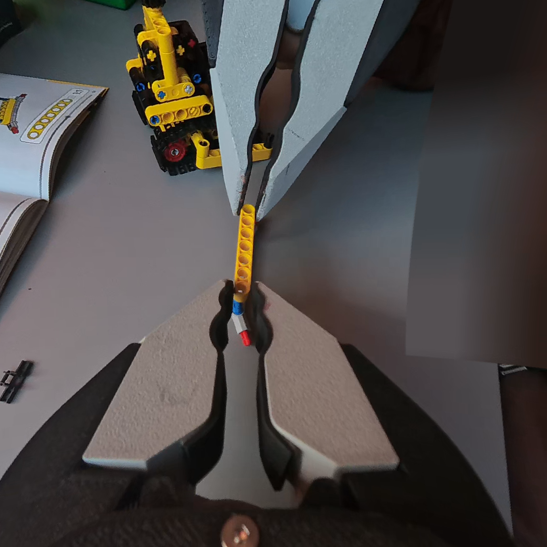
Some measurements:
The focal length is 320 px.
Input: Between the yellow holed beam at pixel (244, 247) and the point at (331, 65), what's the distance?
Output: Approximately 8.5 cm.
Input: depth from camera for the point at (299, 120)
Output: Approximately 15.7 cm.
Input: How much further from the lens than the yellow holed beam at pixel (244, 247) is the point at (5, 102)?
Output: Approximately 5.7 cm.
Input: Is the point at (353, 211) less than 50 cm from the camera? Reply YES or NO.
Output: YES.
